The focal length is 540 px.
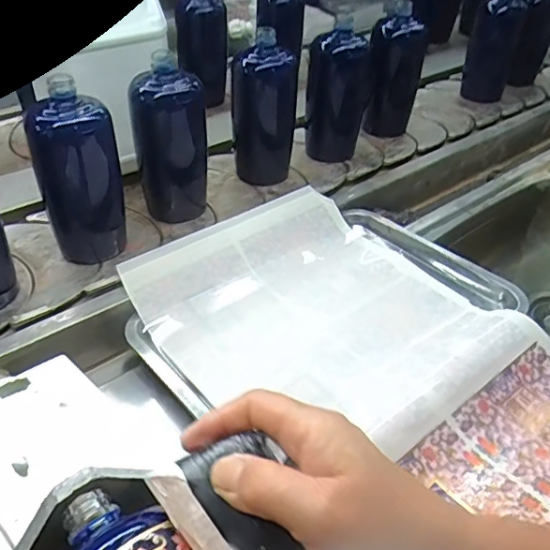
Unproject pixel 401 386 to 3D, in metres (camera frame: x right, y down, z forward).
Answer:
(0.109, 0.096, 0.466)

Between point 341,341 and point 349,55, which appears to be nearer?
point 341,341

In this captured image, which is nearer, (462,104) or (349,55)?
(349,55)

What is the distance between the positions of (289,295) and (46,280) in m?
0.262

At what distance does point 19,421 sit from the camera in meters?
0.414

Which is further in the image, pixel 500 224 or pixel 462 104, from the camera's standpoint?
pixel 462 104

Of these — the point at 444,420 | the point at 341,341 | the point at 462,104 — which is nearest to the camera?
the point at 444,420

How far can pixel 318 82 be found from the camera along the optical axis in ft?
2.508

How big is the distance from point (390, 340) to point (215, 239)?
0.216 meters

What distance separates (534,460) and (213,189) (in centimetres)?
49.4

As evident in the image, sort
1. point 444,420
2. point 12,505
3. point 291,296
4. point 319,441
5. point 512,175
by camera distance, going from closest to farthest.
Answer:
point 319,441, point 12,505, point 444,420, point 291,296, point 512,175

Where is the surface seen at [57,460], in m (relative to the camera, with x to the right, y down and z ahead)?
(-0.153, 0.131, 0.382)

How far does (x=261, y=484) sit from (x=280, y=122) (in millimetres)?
565

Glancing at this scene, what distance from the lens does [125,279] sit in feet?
1.778

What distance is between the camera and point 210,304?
0.570 metres

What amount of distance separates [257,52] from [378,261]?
0.302 m

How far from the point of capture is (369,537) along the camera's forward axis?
0.706 ft

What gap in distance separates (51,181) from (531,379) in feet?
1.643

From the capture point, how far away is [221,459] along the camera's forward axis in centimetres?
25.1

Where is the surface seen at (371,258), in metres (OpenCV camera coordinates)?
(0.113, -0.020, 0.635)

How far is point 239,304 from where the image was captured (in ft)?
1.887

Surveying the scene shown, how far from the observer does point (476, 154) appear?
876mm

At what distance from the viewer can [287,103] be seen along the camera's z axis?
0.700 metres
